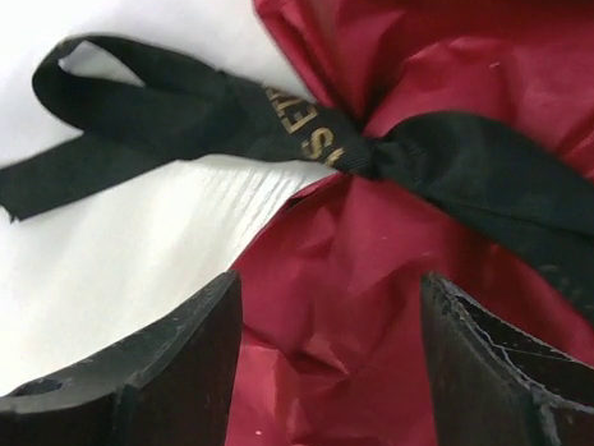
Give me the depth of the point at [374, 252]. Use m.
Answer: 0.156 meters
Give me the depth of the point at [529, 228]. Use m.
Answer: 0.135 meters
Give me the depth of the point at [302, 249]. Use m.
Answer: 0.172 meters
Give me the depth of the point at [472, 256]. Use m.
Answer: 0.154 meters
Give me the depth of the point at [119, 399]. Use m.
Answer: 0.070 meters
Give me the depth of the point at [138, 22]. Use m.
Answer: 0.221 meters
